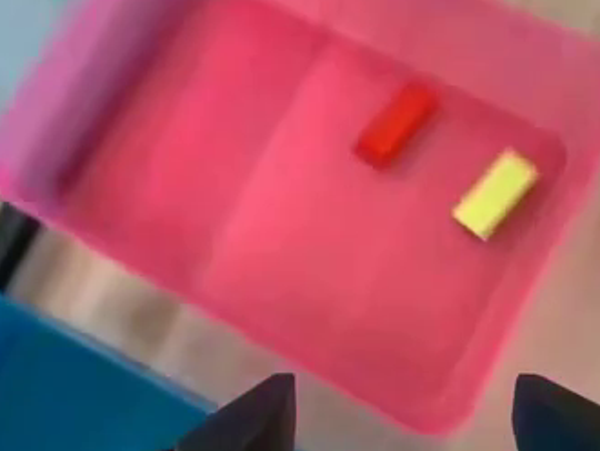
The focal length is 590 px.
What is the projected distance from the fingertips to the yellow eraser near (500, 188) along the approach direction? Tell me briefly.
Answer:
Estimated 215 millimetres.
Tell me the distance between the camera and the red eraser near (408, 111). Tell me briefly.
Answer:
About 321 millimetres from the camera.
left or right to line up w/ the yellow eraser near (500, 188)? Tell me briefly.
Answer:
Right, that's it.
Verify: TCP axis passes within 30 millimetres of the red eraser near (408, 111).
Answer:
no
